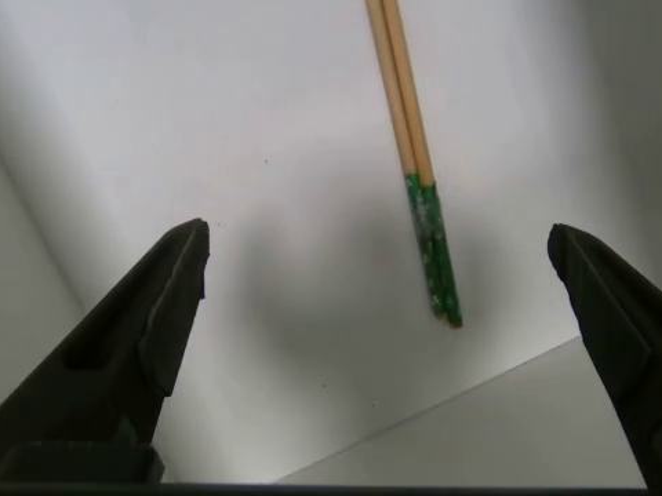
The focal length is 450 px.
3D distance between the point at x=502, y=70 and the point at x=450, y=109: 32 millimetres
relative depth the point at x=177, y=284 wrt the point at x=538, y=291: -129 millimetres
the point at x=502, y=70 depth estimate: 211 millimetres
